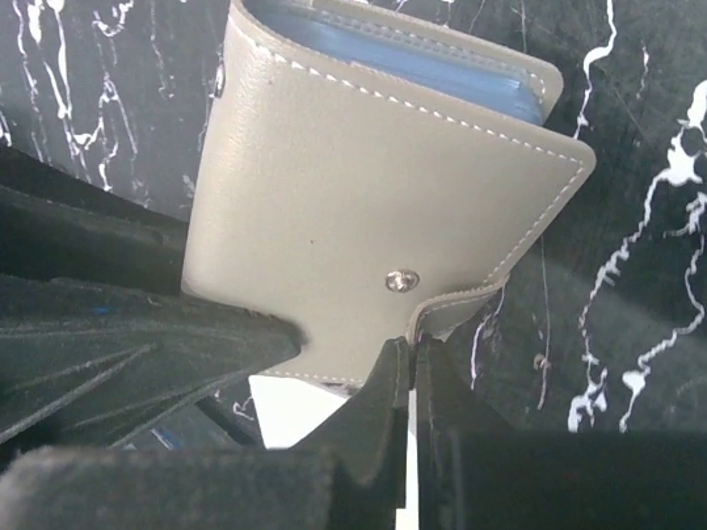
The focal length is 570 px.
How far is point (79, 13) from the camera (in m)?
0.287
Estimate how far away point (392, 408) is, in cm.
9.3
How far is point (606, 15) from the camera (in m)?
0.144
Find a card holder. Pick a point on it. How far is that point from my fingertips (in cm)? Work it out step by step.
Where the fingertips would meet: pixel (416, 350), depth ≈ 14.9 cm
Card holder: pixel (388, 179), depth ≈ 12.2 cm
Ahead = object depth - fingertip depth = 12.2 - 14.9 = -2.7 cm
Right of the fingertips ≈ -0.5 cm
Down from the fingertips ≈ -4.0 cm
Straight-line distance = √(ahead² + right² + down²) = √((-2.7)² + (-0.5)² + (-4.0)²) = 4.9 cm
